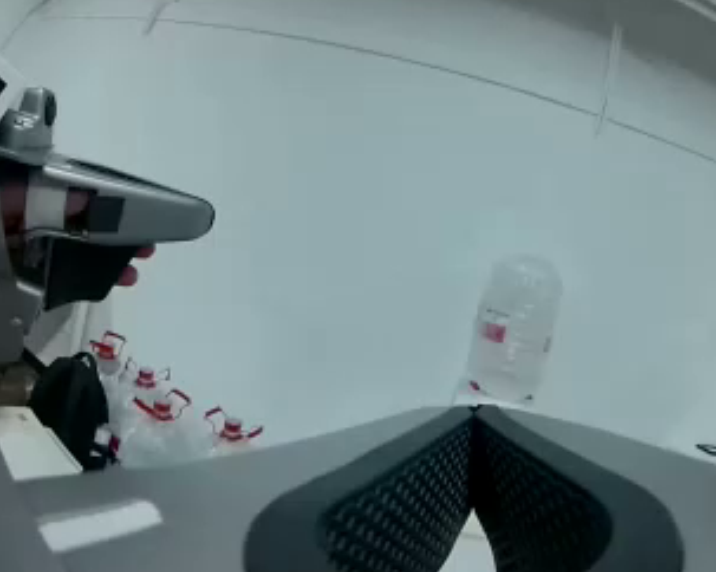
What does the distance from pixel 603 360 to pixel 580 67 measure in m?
1.36

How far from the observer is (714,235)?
106.0cm

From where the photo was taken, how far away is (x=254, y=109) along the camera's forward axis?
5.267 ft

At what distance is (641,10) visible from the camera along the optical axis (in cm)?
114.9

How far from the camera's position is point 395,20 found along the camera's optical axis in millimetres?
1468

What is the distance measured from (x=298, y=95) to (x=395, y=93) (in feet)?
1.49

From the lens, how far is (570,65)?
1.25 metres

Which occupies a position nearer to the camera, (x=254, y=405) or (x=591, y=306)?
(x=591, y=306)

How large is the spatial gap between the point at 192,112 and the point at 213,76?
0.21 m

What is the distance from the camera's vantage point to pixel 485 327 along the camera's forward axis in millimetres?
1137

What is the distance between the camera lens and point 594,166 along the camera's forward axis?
1219 millimetres

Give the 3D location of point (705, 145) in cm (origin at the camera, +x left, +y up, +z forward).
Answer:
(-160.5, 64.7, 106.8)

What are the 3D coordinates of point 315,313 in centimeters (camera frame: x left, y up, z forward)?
(17.0, -10.8, 147.7)

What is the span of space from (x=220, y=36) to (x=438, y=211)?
1.53 m

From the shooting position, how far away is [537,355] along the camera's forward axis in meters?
1.05

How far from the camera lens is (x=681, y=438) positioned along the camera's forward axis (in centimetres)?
108.5

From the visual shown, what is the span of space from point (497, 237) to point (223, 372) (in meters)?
1.26

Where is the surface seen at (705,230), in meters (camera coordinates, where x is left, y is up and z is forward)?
(-1.512, 0.207, 1.075)

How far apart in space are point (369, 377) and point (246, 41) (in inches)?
68.15

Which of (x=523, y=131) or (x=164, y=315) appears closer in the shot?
(x=523, y=131)

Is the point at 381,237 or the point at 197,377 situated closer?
the point at 381,237
